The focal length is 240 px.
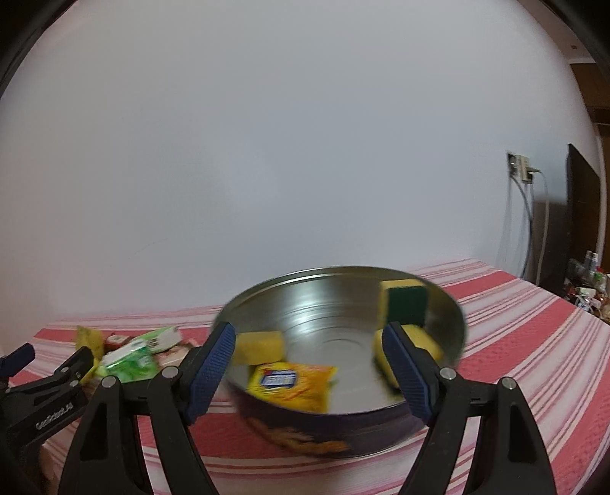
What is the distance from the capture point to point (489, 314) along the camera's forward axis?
0.279 metres

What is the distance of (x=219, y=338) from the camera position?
0.312 ft

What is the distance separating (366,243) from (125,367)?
0.442 meters

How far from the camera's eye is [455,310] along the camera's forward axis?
8.11 inches

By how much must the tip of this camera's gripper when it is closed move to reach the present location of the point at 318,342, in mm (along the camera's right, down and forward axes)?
(16, 74, 170)

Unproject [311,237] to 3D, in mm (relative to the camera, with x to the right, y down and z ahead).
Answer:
(11, -39, 418)

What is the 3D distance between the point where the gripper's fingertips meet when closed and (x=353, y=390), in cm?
14.9

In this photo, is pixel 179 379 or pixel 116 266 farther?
pixel 116 266

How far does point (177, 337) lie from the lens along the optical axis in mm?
269

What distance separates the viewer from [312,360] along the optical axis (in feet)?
0.891

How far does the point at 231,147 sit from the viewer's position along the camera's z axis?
0.346m

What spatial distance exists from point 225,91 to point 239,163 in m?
0.139

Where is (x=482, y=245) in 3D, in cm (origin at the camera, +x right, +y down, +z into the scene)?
(49.0, -3.8, 51.8)

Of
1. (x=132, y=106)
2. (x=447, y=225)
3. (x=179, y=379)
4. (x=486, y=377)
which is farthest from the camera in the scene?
(x=447, y=225)

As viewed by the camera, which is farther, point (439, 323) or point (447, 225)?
point (447, 225)

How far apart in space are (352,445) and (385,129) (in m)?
0.474

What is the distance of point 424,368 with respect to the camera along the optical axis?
2.86 inches

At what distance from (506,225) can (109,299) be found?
1.068 meters

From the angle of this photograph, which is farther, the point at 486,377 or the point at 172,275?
the point at 172,275

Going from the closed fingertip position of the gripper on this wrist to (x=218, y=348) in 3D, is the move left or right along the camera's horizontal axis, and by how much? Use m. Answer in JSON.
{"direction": "left", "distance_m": 0.039}

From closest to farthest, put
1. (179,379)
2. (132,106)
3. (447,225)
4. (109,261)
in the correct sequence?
(179,379)
(132,106)
(109,261)
(447,225)

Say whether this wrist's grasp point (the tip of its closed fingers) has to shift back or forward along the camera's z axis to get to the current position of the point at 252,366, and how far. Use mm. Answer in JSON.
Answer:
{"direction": "forward", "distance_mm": 92}

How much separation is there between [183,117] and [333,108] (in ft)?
0.865

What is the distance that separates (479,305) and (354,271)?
0.750 feet

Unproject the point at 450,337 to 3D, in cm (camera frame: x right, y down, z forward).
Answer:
(15.2, 8.2, 20.5)

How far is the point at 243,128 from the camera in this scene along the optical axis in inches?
13.36

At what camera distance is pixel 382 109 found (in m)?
0.368
